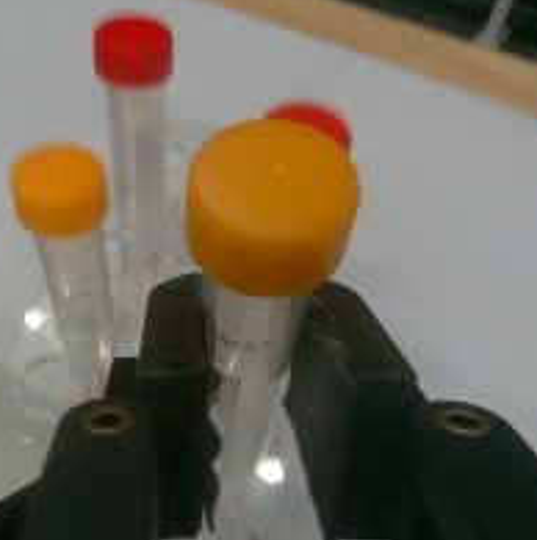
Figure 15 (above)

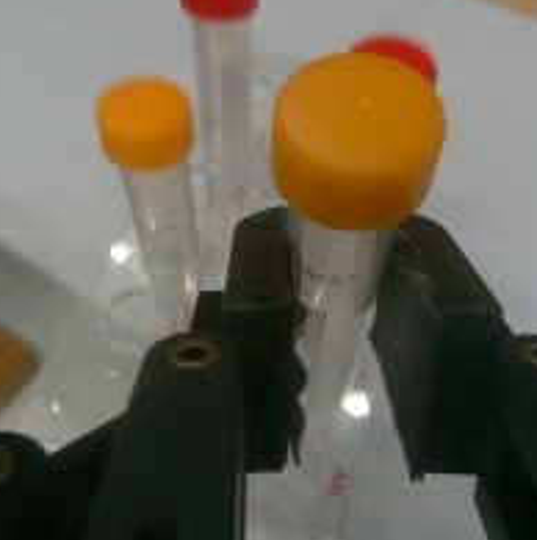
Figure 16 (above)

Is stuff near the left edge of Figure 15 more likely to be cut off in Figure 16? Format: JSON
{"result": "no"}
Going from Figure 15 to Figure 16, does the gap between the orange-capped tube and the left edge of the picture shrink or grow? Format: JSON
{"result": "grow"}
